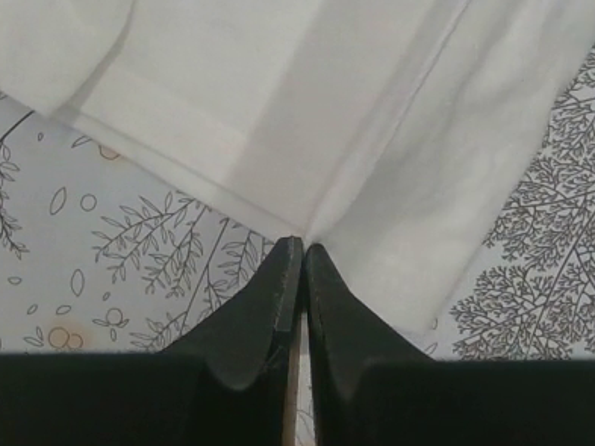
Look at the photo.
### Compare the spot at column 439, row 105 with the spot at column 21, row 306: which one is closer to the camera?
The spot at column 439, row 105.

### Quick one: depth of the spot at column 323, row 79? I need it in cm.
Roughly 20.3 centimetres.

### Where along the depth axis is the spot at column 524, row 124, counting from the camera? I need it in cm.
Roughly 20.3 centimetres.

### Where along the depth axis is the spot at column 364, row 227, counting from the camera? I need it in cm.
Roughly 21.1 centimetres.

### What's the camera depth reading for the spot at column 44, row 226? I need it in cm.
Roughly 22.1 centimetres.

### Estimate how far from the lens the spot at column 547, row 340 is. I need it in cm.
Roughly 22.6 centimetres.

